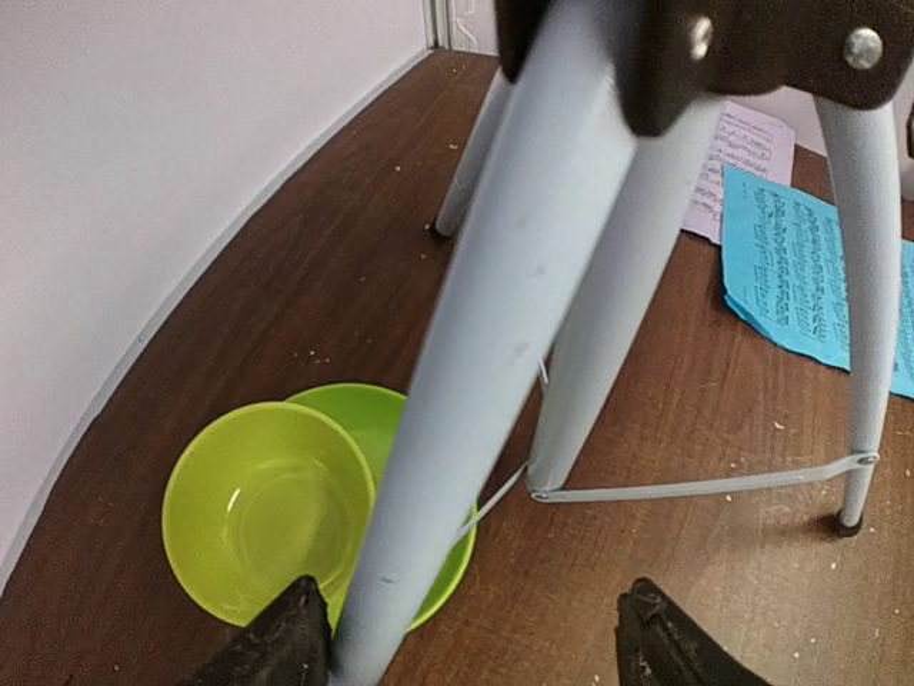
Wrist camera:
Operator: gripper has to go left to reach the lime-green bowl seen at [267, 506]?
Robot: Yep.
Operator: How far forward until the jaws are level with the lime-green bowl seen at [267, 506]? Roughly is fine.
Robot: 12 centimetres.
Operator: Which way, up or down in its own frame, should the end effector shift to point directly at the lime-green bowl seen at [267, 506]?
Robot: Down.
